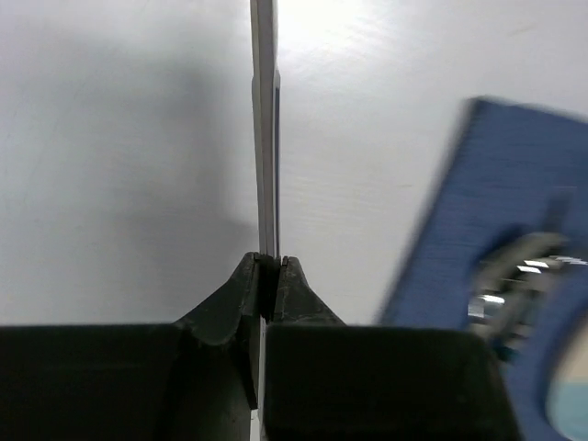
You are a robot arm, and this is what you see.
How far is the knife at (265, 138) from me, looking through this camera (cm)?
About 16.4 centimetres
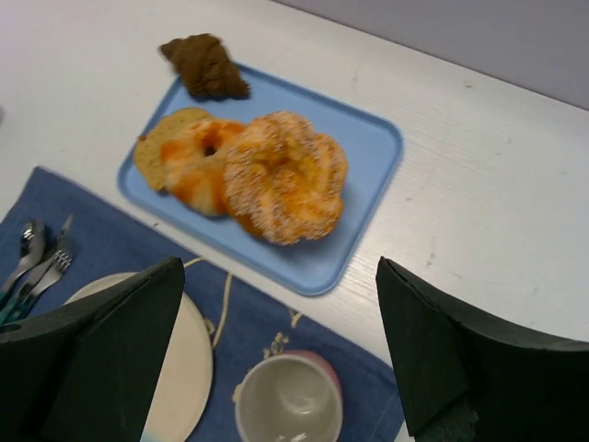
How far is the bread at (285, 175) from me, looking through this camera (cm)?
About 34.4 centimetres
